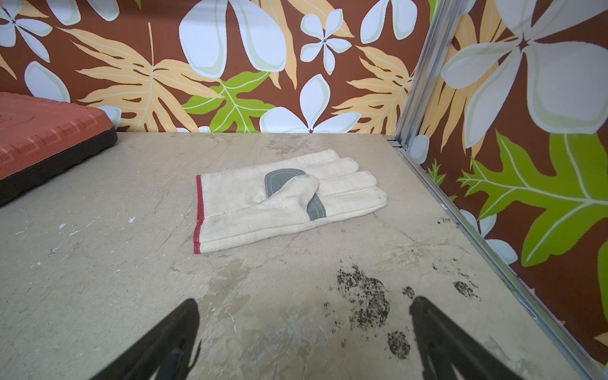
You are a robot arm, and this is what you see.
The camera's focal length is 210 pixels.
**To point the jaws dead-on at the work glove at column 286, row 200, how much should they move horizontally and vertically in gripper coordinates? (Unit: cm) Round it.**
2 centimeters to the left, then 5 centimeters down

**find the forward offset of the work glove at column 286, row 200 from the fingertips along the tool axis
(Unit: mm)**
173 millimeters

